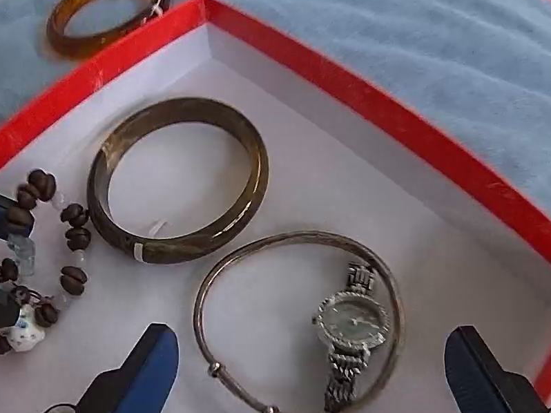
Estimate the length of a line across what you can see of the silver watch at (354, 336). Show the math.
True size ~ 2.2 cm
Edges: (321, 341), (389, 332)
Size in the image = sqrt((389 - 321)**2 + (341 - 332)**2) = 69 px
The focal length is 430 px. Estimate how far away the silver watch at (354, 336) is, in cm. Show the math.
Depth = focal length * true size / size in the image = 430 * 2.2 / 69 = 13.7 cm
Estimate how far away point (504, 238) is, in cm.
14.3
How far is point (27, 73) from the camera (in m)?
0.186
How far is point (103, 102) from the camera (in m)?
0.169
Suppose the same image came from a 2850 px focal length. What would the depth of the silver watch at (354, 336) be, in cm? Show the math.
Depth = focal length * true size / size in the image = 2850 * 2.2 / 69 = 90.9 cm
